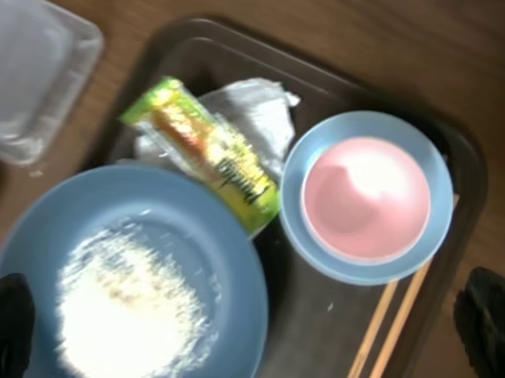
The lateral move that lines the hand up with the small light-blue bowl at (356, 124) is 83 millimeters to the right.
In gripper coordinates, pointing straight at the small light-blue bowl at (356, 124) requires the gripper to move down.
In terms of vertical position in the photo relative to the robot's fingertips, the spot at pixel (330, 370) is further down.
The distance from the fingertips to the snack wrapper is 242 millimeters.
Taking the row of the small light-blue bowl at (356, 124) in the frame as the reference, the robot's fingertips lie below it.
